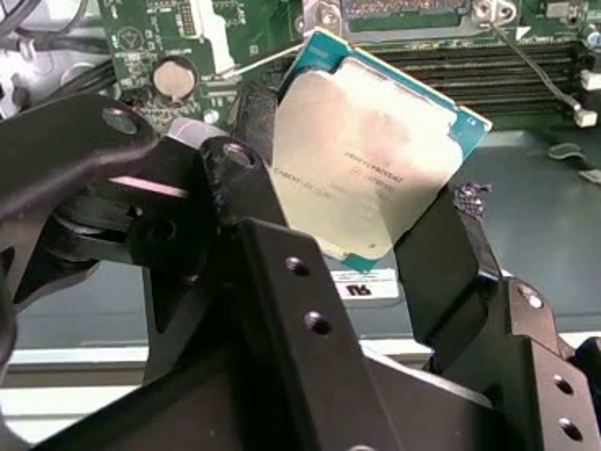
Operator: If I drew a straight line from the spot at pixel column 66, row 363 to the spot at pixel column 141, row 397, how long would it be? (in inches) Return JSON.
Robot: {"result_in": 7}
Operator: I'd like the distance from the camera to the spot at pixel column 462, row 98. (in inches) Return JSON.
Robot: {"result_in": 13}
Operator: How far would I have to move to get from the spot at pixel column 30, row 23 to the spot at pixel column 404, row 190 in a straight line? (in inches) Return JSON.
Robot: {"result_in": 10}
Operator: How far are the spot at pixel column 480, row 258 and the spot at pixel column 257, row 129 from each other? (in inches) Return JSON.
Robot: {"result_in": 2}
